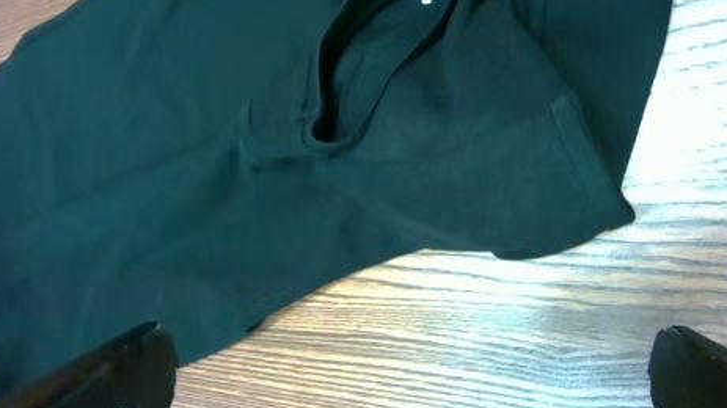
Prompt: Estimate the left/right move needed to align the gripper with the garment seen at [275, 121].
Options: left: 2.8 inches | right: 2.8 inches
Response: left: 2.8 inches

Prompt: How far does the TCP still need to travel forward to reach the level of the garment seen at [275, 121]?
Options: 22.2 inches | 4.0 inches | 7.0 inches | 12.5 inches
Response: 7.0 inches

